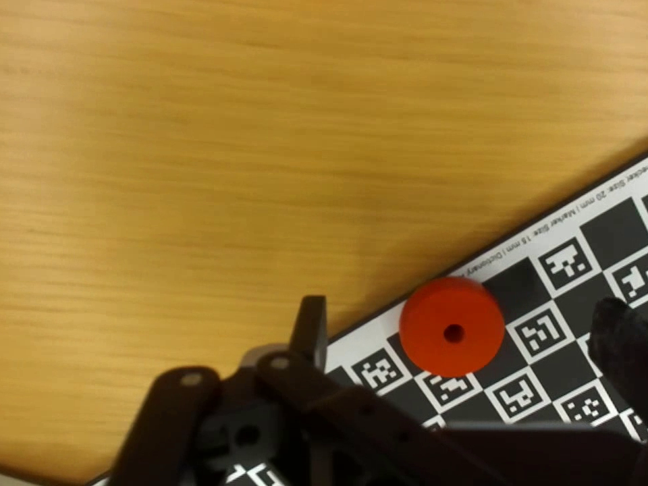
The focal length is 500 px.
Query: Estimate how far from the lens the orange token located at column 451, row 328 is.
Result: 17.6 centimetres
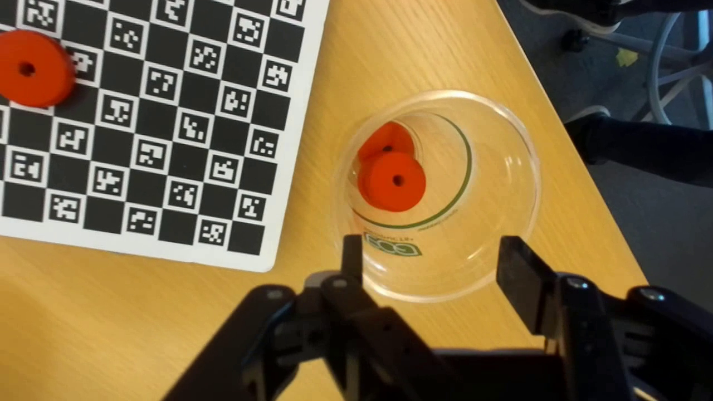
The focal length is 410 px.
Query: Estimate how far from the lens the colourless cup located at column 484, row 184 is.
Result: 21.0 centimetres
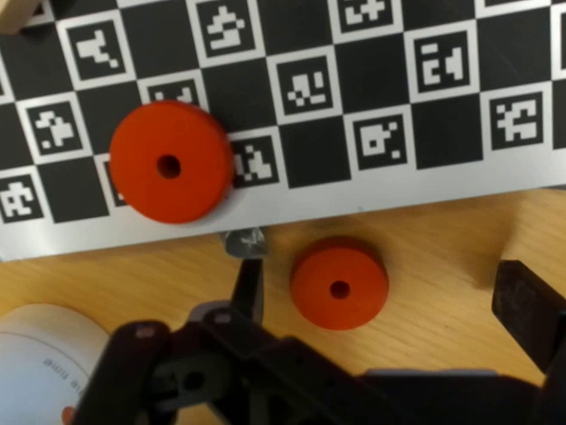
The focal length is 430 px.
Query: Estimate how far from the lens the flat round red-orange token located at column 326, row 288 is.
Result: 15.9 centimetres
